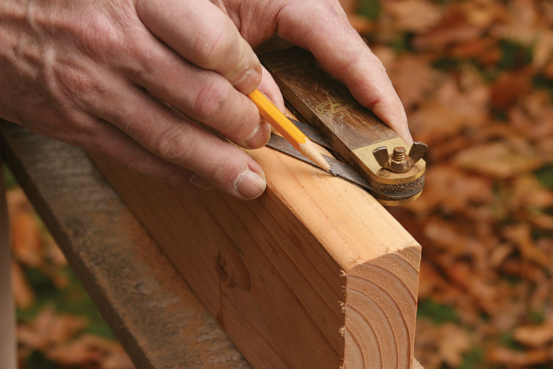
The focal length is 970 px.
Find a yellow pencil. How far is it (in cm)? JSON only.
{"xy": [288, 130], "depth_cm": 46.3}
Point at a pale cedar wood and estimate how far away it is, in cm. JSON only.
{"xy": [290, 263], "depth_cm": 45.5}
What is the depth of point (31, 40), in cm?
46.1
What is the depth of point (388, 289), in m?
0.43
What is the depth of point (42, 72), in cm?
46.0
